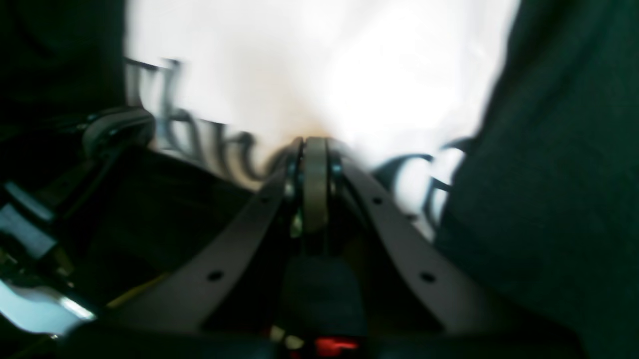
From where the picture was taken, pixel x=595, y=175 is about 118 millimeters away.
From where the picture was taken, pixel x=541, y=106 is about 119 millimeters away.
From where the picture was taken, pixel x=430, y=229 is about 152 millimeters away.
